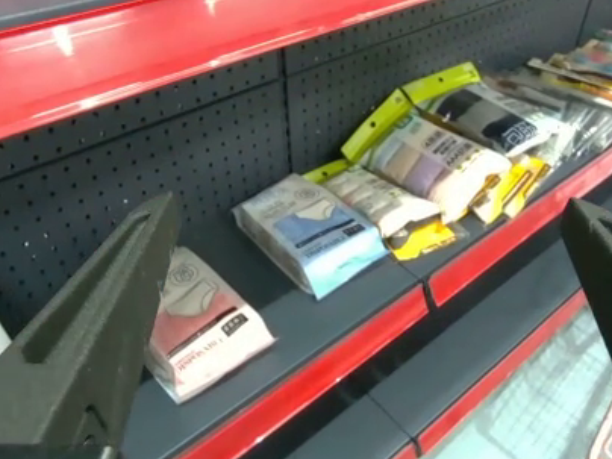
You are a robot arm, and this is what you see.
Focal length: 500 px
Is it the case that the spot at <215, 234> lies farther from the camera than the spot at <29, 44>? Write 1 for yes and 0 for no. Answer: 1
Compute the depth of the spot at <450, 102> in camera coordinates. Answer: ~786 millimeters
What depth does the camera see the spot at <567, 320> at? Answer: ~1053 millimeters
